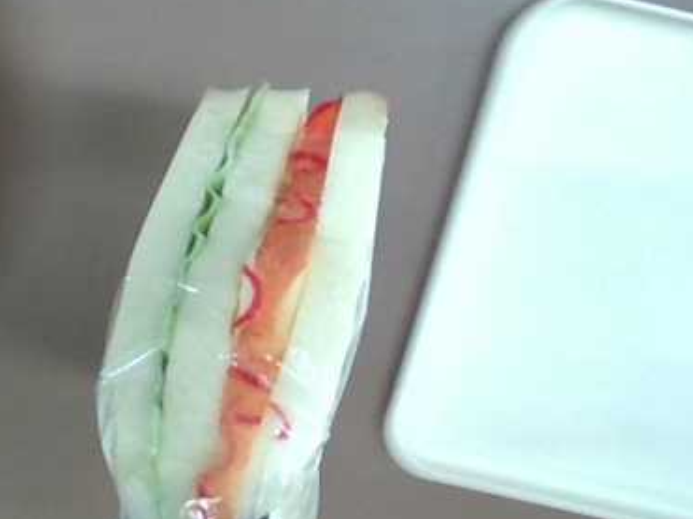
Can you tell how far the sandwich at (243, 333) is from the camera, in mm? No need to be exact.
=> 138 mm.
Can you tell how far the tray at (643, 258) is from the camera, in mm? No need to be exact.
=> 393 mm.
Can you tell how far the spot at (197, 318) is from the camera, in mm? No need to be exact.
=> 139 mm.
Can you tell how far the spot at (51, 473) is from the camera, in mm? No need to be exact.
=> 426 mm.
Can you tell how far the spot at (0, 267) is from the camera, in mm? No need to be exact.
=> 385 mm.
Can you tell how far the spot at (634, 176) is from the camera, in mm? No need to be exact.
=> 380 mm.
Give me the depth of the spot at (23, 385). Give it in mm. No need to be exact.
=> 408 mm.
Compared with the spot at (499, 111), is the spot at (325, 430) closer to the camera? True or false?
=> True.
